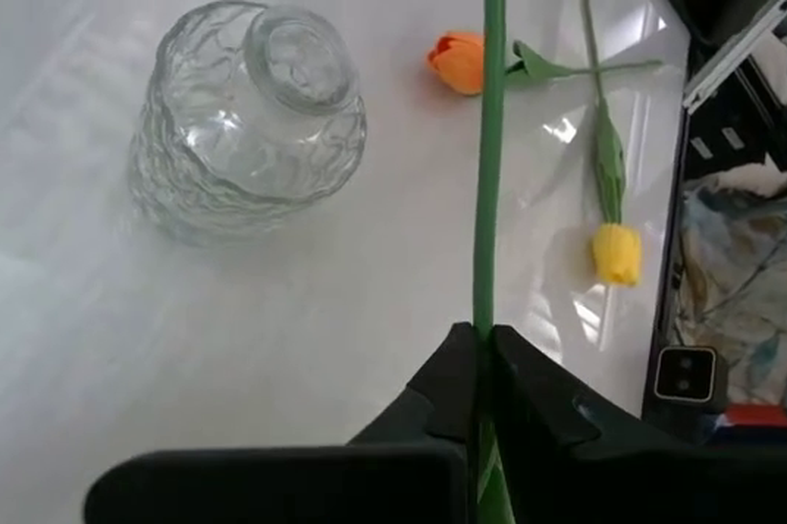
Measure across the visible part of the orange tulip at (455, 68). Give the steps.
Real size ≈ 3.3 cm
Opposite edges: (455, 31), (455, 91)
Size in pixels = 91 - 31 = 60 px
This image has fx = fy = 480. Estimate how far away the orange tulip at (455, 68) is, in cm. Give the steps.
Distance = focal length × real size / size in pixels = 480 × 3.3 / 60 = 26.4 cm
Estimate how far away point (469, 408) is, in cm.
6.9
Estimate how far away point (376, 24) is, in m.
0.274
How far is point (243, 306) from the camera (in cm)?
20.7
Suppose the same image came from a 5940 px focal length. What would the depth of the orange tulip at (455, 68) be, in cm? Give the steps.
Distance = focal length × real size / size in pixels = 5940 × 3.3 / 60 = 326.7 cm
